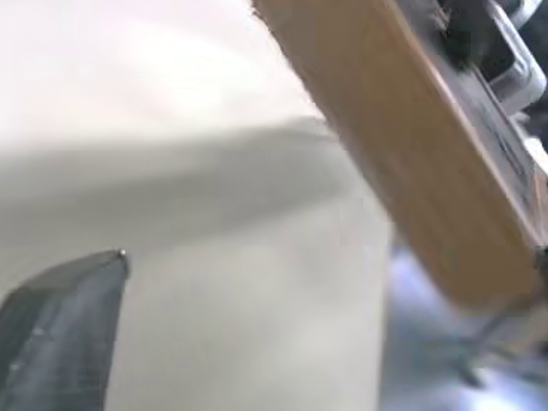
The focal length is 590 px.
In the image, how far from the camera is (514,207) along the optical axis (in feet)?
0.368

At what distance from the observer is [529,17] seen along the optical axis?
314 millimetres

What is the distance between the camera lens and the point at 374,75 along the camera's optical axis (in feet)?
0.382

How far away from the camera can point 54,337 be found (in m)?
0.068

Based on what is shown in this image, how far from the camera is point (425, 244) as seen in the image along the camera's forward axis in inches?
4.69

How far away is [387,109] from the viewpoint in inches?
4.61

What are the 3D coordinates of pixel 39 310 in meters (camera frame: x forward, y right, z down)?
(0.070, -0.028, 0.013)

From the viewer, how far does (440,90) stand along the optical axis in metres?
0.113

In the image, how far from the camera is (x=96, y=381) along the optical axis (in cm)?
8.2

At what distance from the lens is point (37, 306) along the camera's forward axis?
0.072 metres
